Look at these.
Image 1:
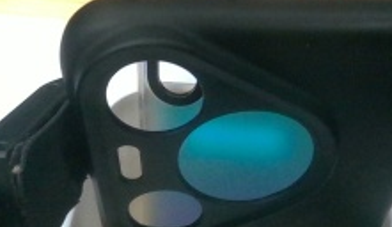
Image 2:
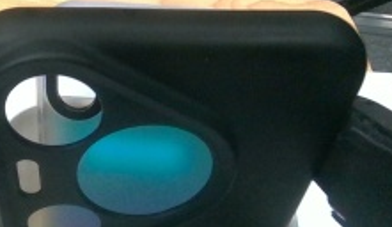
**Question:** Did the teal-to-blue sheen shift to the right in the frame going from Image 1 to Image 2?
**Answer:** No.

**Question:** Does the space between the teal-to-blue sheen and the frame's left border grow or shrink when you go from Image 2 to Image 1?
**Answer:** Grow.

